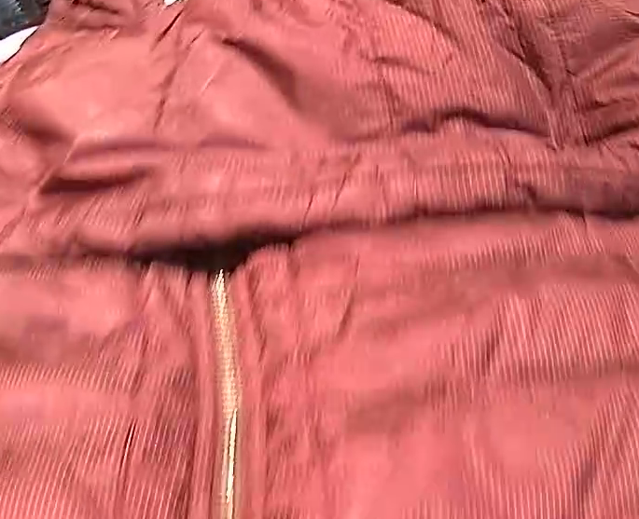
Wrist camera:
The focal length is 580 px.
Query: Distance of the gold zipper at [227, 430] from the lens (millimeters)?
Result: about 158 mm
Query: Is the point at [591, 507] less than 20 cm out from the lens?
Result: yes
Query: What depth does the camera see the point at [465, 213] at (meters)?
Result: about 0.202 m
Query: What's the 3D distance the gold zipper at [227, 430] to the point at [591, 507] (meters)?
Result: about 0.105 m
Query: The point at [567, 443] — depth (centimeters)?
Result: about 14.0 cm
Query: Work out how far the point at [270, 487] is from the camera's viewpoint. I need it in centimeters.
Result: about 14.0 cm
